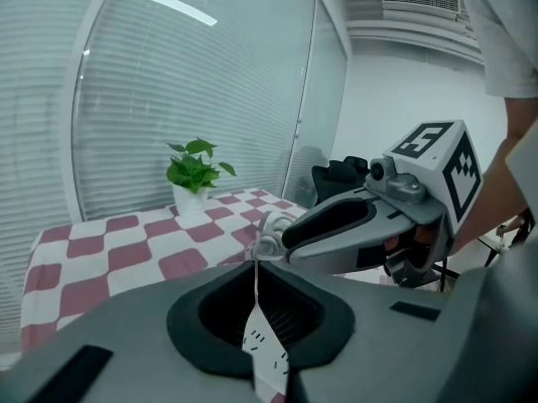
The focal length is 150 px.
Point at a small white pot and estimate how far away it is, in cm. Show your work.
Position in the image: (189, 204)
Edges: (174, 200), (204, 203)
Apparent size = sqrt((204 - 174)^2 + (203 - 200)^2) = 30 px
Actual size ≈ 8.1 cm
Depth = focal length * actual size / apparent size = 150 * 8.1 / 30 = 40.5 cm
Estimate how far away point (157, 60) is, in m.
0.32
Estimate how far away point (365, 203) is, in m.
0.14
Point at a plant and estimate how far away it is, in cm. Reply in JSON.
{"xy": [187, 171], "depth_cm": 37.5}
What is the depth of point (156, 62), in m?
0.32
